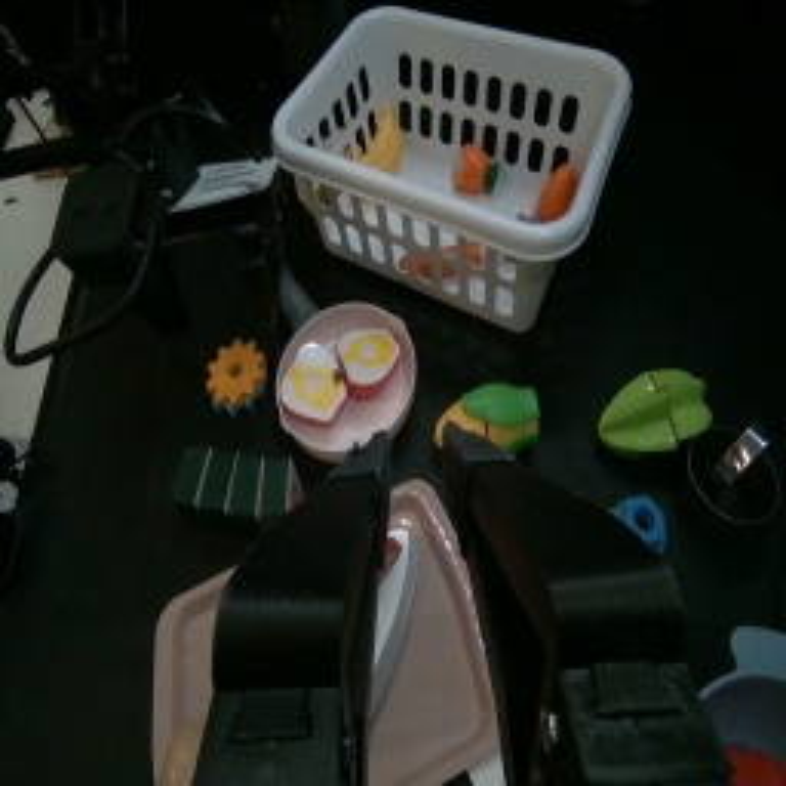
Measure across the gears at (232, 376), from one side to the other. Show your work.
Physical size ≈ 5.5 cm
Edge pixels: (207, 376), (265, 376)
Size in the image = 265 - 207 = 58 px
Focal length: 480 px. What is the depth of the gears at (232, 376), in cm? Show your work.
Distance = focal length · physical size / size in the image = 480 · 5.5 / 58 = 45.5 cm
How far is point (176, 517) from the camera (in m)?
0.391
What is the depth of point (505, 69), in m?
0.495
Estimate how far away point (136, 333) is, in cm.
49.5
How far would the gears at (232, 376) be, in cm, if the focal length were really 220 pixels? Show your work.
Distance = focal length · physical size / size in the image = 220 · 5.5 / 58 = 20.9 cm
